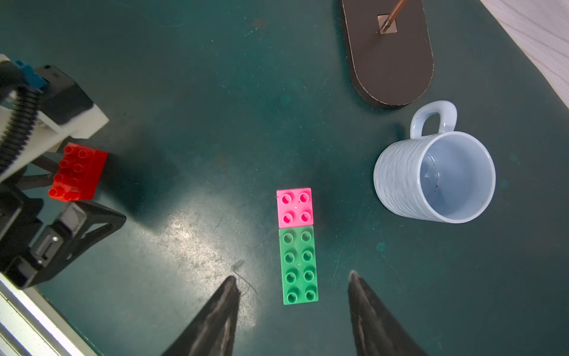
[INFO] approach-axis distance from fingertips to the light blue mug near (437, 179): 0.198 metres.
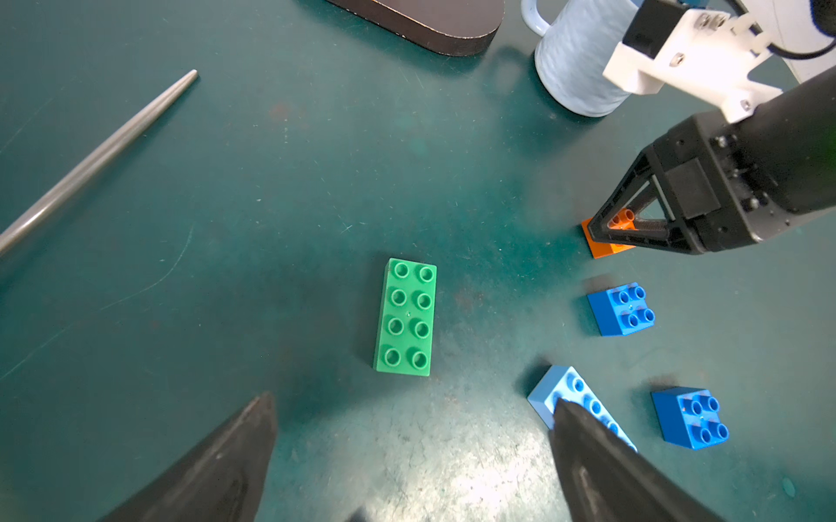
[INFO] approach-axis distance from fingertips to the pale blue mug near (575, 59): 0.238 metres.
